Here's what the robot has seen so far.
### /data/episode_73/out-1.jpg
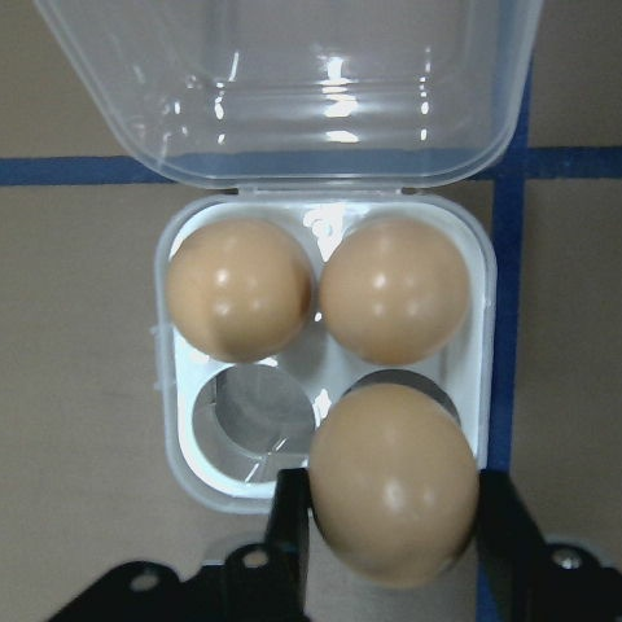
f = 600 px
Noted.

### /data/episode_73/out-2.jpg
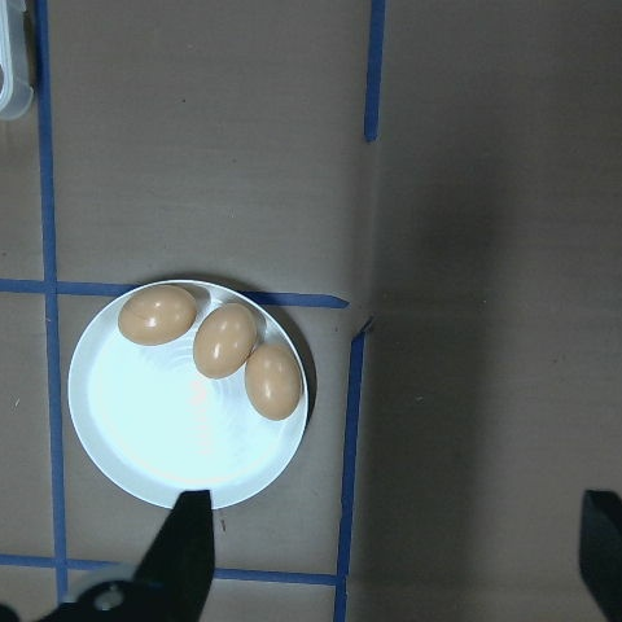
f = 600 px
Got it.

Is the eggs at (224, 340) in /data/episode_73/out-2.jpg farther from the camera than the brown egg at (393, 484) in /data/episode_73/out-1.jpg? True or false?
true
